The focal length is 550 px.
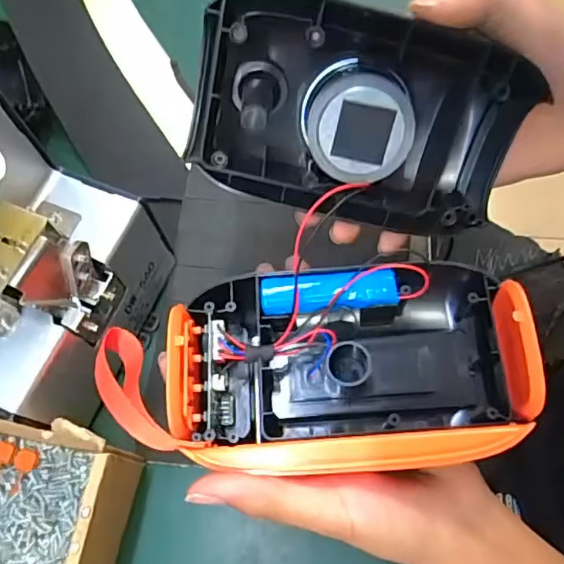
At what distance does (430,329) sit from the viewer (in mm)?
293

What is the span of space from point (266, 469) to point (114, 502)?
0.388 feet

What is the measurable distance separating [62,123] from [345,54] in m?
0.241

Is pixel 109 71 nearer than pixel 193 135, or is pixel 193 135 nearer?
pixel 193 135

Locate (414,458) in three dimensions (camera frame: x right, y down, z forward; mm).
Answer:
(56, 75, 227)

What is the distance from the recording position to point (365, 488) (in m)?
0.233

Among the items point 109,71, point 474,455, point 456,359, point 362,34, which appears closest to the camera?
point 474,455

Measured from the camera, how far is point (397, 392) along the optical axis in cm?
27.4

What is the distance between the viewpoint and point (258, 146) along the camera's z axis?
285 millimetres

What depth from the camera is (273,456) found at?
0.771 ft

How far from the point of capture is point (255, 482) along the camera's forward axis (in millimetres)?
224

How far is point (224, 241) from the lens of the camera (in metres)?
0.372

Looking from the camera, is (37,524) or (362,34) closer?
(362,34)

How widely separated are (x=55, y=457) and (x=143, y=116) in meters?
0.253

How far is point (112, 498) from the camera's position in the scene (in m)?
0.302

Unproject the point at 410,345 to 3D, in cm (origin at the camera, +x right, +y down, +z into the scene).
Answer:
(6.8, 3.3, 28.4)

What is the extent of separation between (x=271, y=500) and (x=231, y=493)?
0.056 ft

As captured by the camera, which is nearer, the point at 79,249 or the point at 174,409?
the point at 174,409

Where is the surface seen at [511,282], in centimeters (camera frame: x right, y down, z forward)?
(10.6, 0.0, 24.9)

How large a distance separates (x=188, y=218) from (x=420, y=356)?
18.2 cm

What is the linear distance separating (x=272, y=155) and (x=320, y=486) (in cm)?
16.5

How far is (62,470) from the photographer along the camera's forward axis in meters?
0.304

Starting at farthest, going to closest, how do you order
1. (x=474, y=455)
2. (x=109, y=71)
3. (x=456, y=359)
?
(x=109, y=71), (x=456, y=359), (x=474, y=455)
